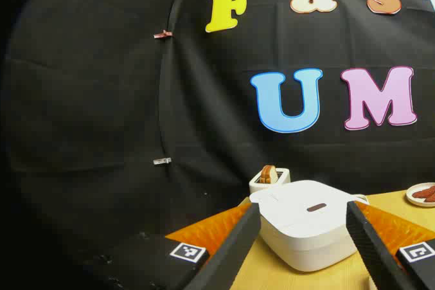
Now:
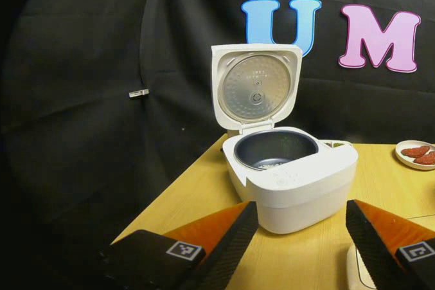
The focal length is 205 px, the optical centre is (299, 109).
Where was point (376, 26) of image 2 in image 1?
[374, 86]
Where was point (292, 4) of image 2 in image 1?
[296, 75]
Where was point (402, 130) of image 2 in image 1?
[413, 178]
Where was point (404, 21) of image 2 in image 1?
[399, 76]
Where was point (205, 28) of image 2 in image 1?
[219, 100]
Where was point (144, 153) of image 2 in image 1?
[168, 214]
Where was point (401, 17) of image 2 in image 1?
[395, 73]
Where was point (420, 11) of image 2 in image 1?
[411, 61]
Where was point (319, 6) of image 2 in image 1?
[321, 74]
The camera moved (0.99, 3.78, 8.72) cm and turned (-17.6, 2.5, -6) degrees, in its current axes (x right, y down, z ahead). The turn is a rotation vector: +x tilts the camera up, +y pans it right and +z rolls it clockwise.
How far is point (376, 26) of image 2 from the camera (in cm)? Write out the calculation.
Match in image 1: (374, 86)
Lens distortion: too large to triangulate
Depth ≈ 74.3 cm
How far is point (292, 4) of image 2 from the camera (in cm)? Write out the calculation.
Match in image 1: (296, 75)
Lens distortion: too large to triangulate
Depth ≈ 72.8 cm
